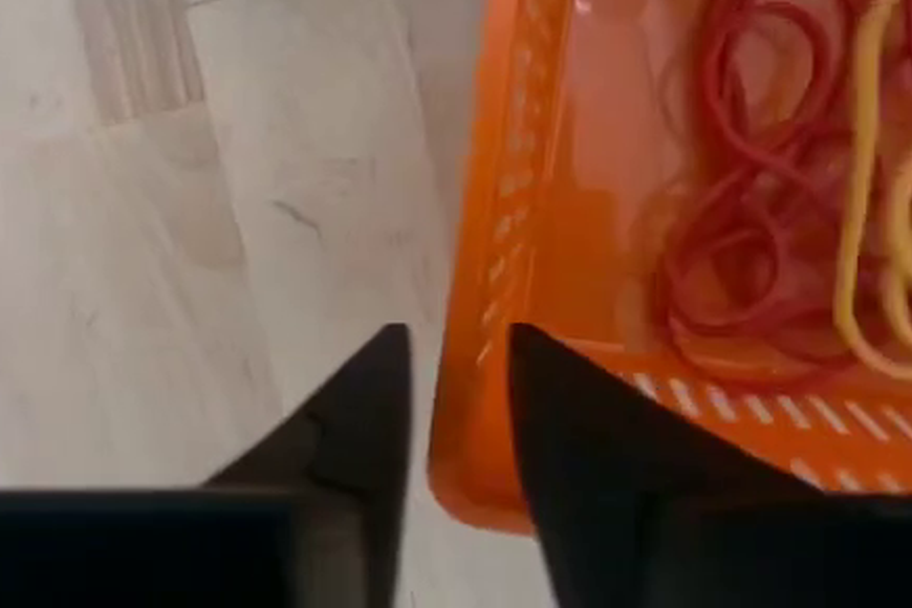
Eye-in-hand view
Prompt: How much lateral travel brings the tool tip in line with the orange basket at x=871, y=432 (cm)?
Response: 8.1 cm to the right

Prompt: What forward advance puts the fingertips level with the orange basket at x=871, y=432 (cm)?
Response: 1.2 cm

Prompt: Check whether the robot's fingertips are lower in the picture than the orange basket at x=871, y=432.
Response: no

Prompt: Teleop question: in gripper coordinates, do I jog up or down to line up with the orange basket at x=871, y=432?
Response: down

